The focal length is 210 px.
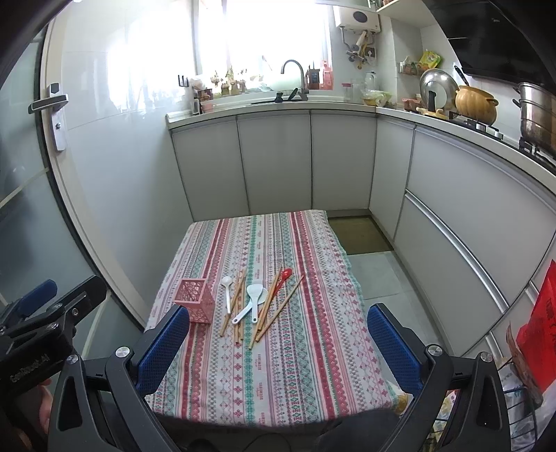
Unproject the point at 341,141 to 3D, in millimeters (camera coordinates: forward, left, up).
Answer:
(1120, -365, 603)

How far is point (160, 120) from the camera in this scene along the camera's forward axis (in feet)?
2.93

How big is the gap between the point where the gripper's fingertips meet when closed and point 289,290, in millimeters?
480

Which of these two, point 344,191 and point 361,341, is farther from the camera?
point 344,191

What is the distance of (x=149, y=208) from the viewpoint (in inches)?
34.15

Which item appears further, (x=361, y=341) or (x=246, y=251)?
(x=246, y=251)

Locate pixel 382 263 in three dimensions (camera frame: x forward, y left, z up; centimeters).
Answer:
(109.5, -57.2, -10.8)

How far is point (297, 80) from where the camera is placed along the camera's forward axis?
3.858ft

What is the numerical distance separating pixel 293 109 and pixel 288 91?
41.3 centimetres

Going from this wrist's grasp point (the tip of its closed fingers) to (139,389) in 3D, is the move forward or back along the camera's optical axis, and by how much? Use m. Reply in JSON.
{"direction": "back", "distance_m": 0.073}

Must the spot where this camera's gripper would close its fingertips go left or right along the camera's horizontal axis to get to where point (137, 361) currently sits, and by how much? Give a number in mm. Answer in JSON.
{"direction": "left", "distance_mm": 58}

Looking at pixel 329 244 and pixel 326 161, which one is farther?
pixel 326 161

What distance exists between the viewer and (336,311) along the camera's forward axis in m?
0.53

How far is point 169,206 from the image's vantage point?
1.07 meters

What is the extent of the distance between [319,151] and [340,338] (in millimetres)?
1039

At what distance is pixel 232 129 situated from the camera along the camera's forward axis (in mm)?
1057

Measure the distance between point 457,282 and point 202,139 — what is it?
1.42m

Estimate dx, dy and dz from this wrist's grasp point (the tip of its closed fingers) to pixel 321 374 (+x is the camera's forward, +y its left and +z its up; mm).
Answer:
(272, -91, -250)

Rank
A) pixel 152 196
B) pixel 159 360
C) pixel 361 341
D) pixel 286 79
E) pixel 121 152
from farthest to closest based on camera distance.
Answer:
pixel 286 79 → pixel 152 196 → pixel 121 152 → pixel 361 341 → pixel 159 360

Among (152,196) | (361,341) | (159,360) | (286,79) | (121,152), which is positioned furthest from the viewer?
(286,79)

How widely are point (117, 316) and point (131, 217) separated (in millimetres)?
442

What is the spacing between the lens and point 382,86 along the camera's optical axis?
3.864ft

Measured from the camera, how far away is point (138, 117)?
693mm

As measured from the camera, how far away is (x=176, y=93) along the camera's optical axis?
3.313ft

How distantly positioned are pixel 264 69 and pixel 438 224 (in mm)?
1664

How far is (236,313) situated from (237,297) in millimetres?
57

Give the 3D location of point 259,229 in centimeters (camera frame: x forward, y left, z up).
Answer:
(85.2, 7.8, 5.7)
